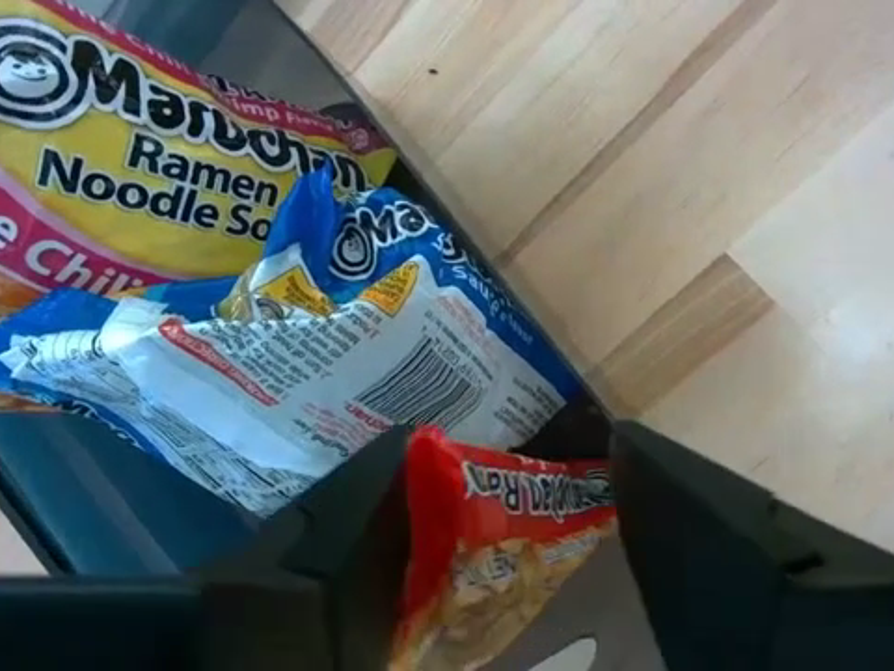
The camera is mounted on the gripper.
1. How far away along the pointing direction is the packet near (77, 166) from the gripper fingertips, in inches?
1.7 inches
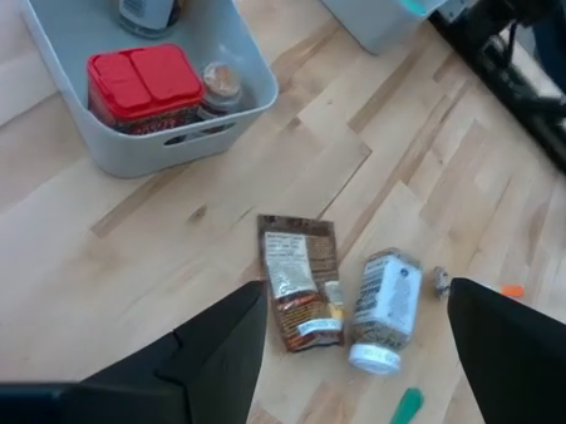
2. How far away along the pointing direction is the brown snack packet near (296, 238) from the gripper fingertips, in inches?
9.9 inches
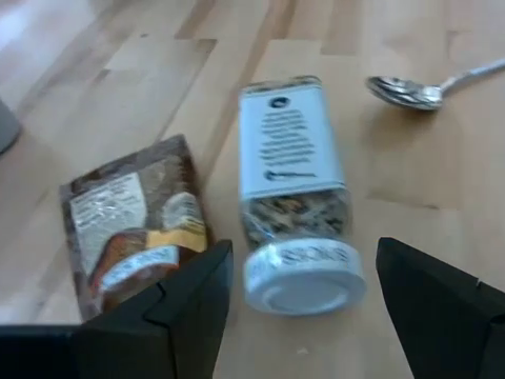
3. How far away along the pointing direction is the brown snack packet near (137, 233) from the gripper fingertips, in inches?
1.3 inches
